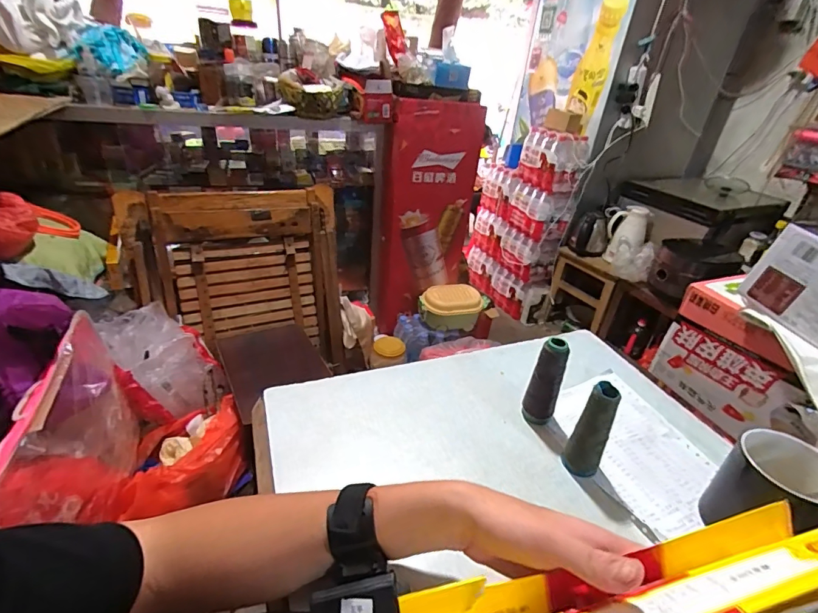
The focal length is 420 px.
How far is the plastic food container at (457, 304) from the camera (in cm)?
156.0
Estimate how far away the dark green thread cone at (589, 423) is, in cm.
43.4
